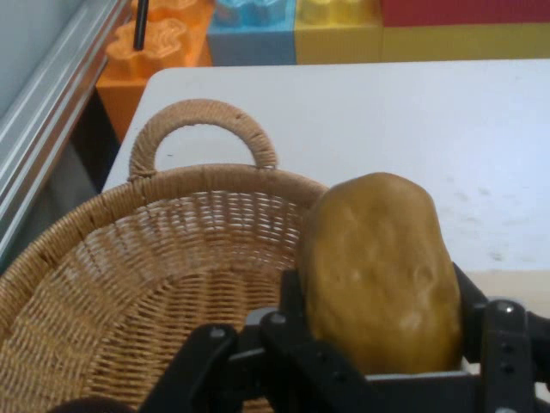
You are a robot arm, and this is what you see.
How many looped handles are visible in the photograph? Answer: One
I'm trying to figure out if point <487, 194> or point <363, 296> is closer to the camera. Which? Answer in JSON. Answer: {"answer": "point <363, 296>"}
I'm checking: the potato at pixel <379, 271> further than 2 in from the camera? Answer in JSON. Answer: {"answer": true}
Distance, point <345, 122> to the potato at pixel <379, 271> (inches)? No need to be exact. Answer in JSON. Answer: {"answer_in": 16}
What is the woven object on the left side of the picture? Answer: A wicker basket
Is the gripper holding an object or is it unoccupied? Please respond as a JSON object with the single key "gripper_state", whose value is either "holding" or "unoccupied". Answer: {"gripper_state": "holding"}
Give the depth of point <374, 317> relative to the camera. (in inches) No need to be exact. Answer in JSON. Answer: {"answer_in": 5}
